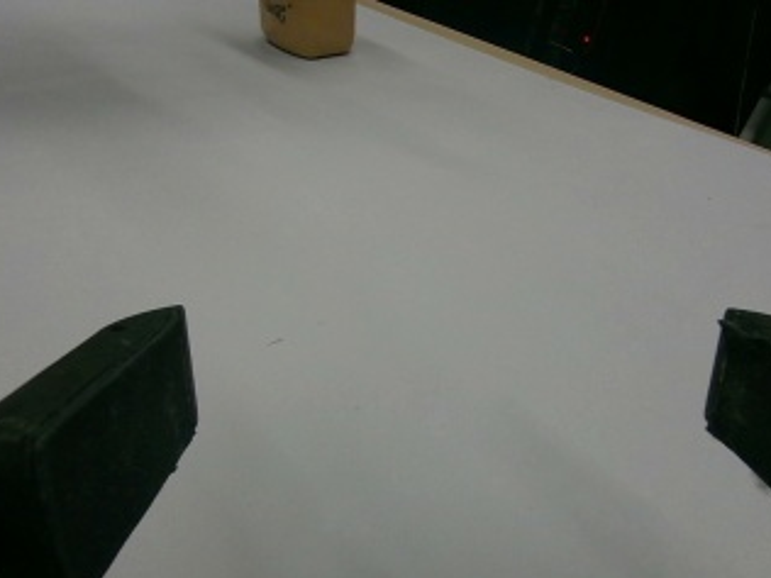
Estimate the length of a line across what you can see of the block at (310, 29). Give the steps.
Real size ≈ 7.7 cm
Opposite edges: (262, 29), (355, 29)
Size in pixels = 355 - 262 = 93 px
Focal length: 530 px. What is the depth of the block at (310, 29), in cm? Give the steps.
Depth = focal length * real size / size in pixels = 530 * 7.7 / 93 = 43.9 cm
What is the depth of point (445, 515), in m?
0.153
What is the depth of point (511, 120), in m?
0.389
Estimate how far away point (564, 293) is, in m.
0.239
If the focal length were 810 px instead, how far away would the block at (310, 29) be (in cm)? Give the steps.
Depth = focal length * real size / size in pixels = 810 * 7.7 / 93 = 67.1 cm
